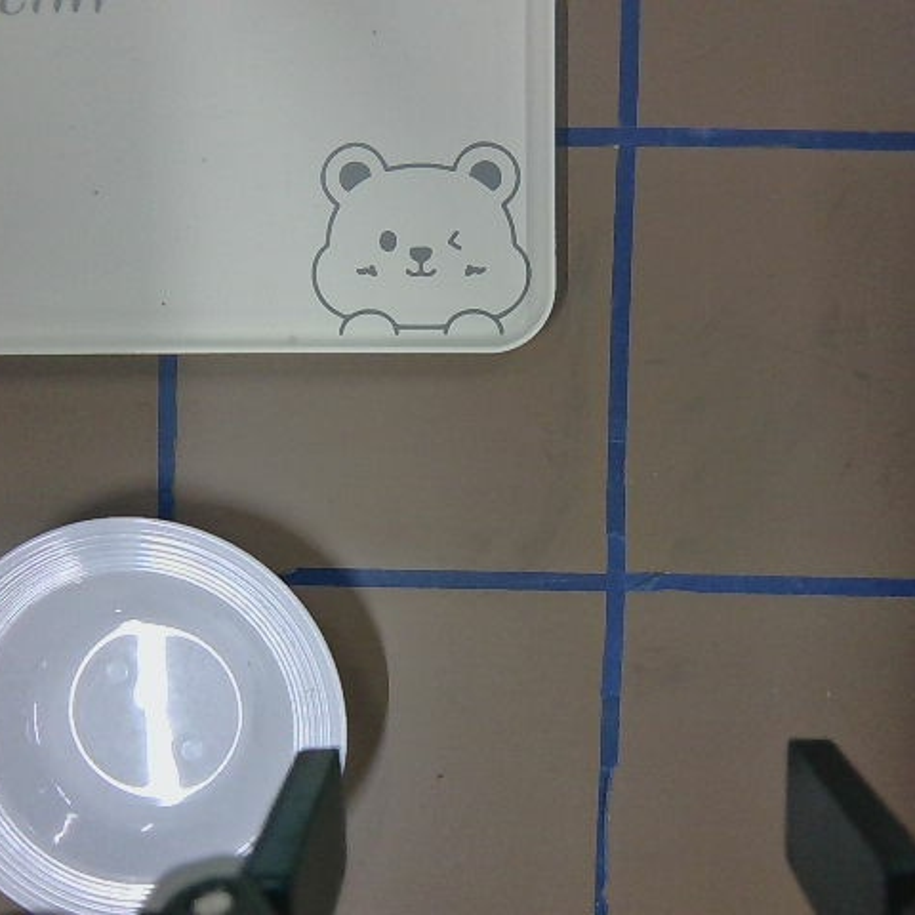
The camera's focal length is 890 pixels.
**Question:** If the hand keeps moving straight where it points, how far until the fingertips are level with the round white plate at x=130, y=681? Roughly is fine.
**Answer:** About 31 centimetres

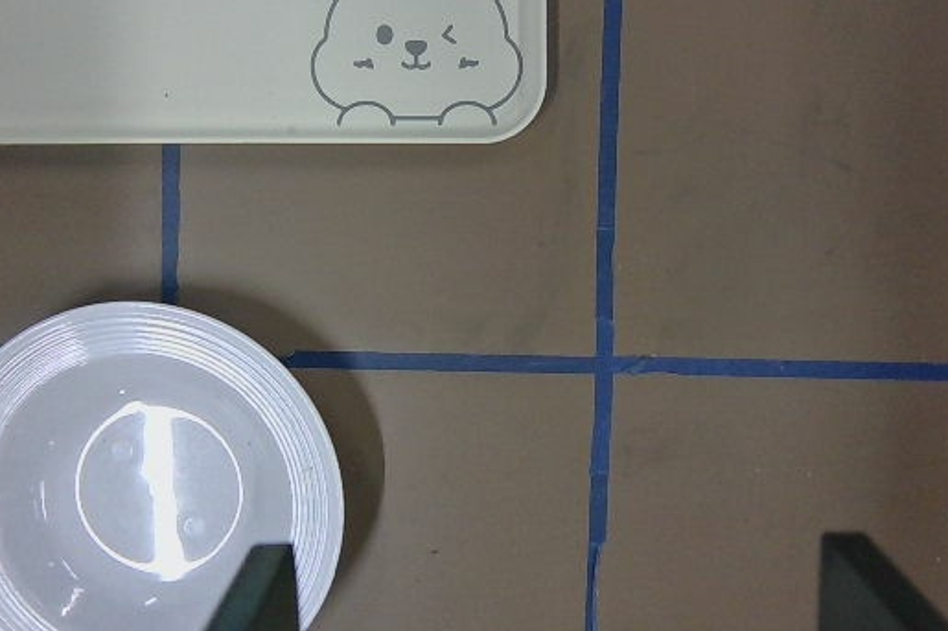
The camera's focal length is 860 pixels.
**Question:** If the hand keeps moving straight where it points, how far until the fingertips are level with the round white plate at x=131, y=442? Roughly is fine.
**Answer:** About 31 centimetres

